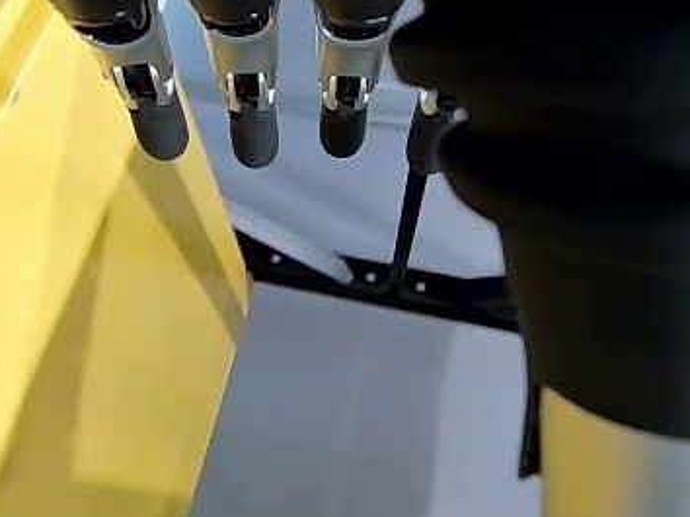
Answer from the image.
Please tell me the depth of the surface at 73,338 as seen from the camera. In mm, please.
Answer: 264 millimetres
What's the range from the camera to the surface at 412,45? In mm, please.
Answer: 64 millimetres
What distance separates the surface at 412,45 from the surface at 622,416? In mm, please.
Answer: 43 millimetres
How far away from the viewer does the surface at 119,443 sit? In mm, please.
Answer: 335 millimetres
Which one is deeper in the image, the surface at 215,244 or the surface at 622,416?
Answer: the surface at 215,244
